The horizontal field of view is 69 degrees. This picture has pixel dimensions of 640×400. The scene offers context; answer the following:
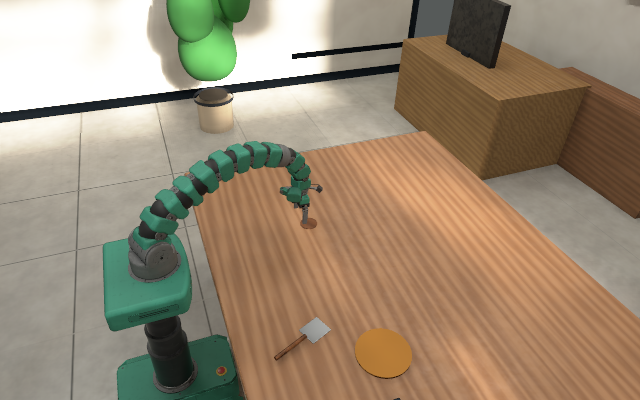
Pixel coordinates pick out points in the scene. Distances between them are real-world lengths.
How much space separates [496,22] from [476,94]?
0.626 m

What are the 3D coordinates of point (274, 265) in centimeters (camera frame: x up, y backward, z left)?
(-27.6, -197.2, 19.2)

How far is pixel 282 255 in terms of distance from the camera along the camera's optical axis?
2.021 meters

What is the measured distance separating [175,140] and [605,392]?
3679mm

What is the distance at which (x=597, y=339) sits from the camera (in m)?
1.719

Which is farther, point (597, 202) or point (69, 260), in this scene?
point (597, 202)

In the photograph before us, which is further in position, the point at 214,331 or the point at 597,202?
the point at 597,202

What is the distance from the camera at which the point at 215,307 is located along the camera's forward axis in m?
2.717

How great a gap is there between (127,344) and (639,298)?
118.76 inches

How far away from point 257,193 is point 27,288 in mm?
1589

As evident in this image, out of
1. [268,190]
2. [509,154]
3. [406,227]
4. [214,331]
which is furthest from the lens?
[509,154]

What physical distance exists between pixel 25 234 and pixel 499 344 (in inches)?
119.67

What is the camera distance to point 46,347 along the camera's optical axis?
2.472 m

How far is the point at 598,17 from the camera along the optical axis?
4.040m

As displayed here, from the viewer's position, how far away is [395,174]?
2549 mm

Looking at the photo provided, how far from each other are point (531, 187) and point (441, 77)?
3.861 feet

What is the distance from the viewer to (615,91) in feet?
11.932

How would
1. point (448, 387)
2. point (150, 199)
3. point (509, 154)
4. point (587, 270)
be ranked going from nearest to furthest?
point (448, 387) → point (587, 270) → point (150, 199) → point (509, 154)

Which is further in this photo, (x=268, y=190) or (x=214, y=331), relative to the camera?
(x=214, y=331)

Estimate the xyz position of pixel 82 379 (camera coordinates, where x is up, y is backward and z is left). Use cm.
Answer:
(-89.5, -233.2, 118.4)

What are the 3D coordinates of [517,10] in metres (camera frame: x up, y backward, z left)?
(1.970, -4.863, -2.053)

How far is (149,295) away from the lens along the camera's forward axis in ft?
5.214

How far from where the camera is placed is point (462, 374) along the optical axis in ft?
5.208
